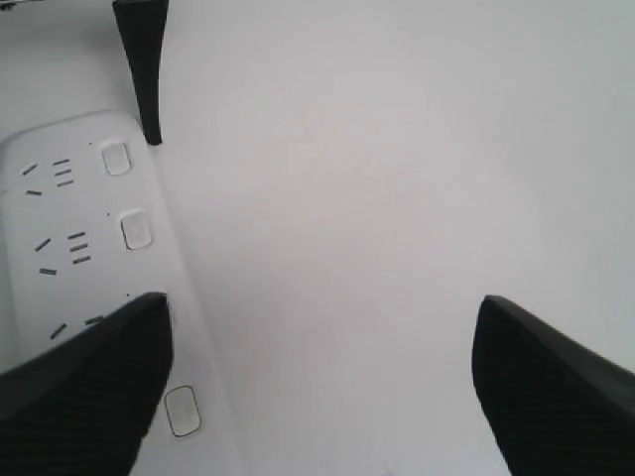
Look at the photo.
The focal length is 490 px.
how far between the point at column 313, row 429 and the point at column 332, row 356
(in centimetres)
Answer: 3.4 cm
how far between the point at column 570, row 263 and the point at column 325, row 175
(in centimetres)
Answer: 14.2 cm
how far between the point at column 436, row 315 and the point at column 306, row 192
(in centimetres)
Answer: 9.6 cm
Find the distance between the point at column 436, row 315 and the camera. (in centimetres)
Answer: 25.0 cm
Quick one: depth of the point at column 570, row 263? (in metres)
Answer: 0.268 m
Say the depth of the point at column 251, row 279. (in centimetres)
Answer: 25.1 cm
